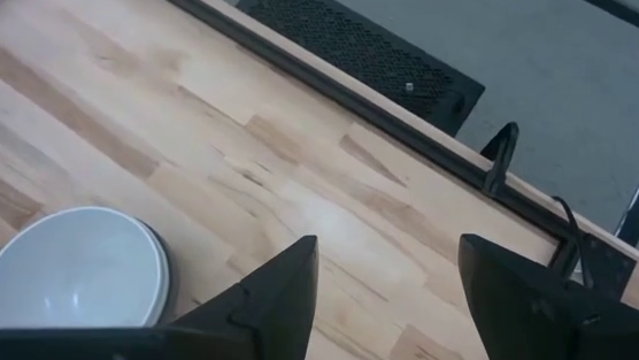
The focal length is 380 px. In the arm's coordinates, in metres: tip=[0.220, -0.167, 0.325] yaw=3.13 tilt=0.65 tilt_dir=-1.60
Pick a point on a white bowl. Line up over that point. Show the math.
White bowl: at (77, 275)
Spot straight below the gripper: (358, 283)
Error right in the picture ≈ -0.274 m
Error up in the picture ≈ 0.003 m
Picture right, in the arm's axes = (cos(yaw), sin(yaw)) = (cos(3.13), sin(3.13)) = (-1.000, 0.012)
Picture up, in the arm's axes = (-sin(yaw), cos(yaw)) = (-0.012, -1.000)
Move = error right · picture right + error up · picture up = -0.274 · (-1.000, 0.012) + 0.003 · (-0.012, -1.000) = (0.274, -0.006) m
New position = tip + move = (0.220, -0.167) + (0.274, -0.006) = (0.494, -0.173) m
Length of the move = √(0.274² + (-0.006)²) = 0.274 m
Lined up before moving (within 0.02 m)? 0.274 ≥ 0.02, so no
